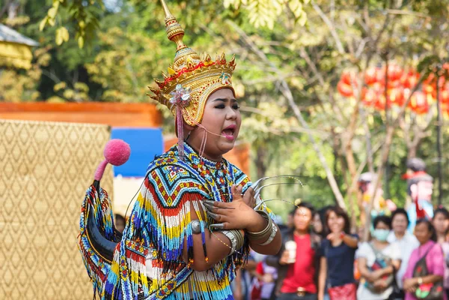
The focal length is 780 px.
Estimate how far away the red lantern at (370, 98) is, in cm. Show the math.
Opposite edges: (369, 88), (369, 106)
Physical size ≈ 31.4 cm
Size in the image = 106 − 88 = 18 px
Depth = focal length × physical size ÷ size in the image = 780 × 31.4 ÷ 18 = 1360.7 cm
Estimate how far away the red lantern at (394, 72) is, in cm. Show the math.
Opposite edges: (387, 73), (403, 73)
Physical size ≈ 25.4 cm
Size in the image = 403 − 387 = 16 px
Depth = focal length × physical size ÷ size in the image = 780 × 25.4 ÷ 16 = 1238.2 cm
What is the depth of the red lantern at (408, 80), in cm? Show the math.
Opposite edges: (411, 69), (411, 89)
Physical size ≈ 31.3 cm
Size in the image = 89 − 69 = 20 px
Depth = focal length × physical size ÷ size in the image = 780 × 31.3 ÷ 20 = 1220.7 cm
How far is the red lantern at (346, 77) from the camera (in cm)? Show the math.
Opposite edges: (347, 71), (347, 84)
Physical size ≈ 21.9 cm
Size in the image = 84 − 71 = 13 px
Depth = focal length × physical size ÷ size in the image = 780 × 21.9 ÷ 13 = 1314.0 cm
